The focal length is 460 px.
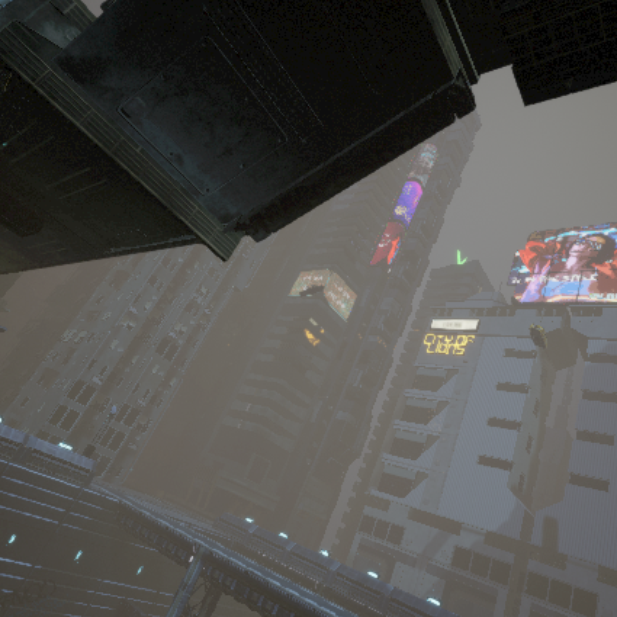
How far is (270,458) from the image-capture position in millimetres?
74927

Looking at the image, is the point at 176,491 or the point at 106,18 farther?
the point at 176,491

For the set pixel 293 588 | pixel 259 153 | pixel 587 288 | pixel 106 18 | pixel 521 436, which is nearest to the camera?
pixel 106 18

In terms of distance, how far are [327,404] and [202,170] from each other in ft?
239

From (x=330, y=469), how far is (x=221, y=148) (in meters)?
75.6

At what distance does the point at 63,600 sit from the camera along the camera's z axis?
40075 millimetres

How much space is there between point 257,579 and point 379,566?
143ft

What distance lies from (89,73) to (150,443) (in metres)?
79.1

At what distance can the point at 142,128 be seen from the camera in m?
9.40

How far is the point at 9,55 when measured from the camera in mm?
8179

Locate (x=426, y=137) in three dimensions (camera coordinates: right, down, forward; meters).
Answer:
(2.56, -3.68, 9.73)

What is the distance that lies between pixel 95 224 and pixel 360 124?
8092 millimetres

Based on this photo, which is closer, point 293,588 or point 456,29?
point 456,29

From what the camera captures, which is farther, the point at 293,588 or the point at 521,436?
the point at 521,436

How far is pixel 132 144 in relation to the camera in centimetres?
956

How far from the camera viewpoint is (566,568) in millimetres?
51560

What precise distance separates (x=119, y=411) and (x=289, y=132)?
181 feet

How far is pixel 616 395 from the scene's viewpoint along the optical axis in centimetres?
5871

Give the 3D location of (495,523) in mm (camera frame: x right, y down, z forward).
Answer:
(25157, 28676, 59262)

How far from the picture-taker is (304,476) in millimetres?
75826

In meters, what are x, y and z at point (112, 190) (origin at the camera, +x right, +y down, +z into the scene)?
(-4.42, -2.71, 11.35)

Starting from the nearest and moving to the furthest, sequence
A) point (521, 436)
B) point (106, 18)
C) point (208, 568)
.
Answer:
point (106, 18) < point (208, 568) < point (521, 436)

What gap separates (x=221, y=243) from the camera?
10957 millimetres
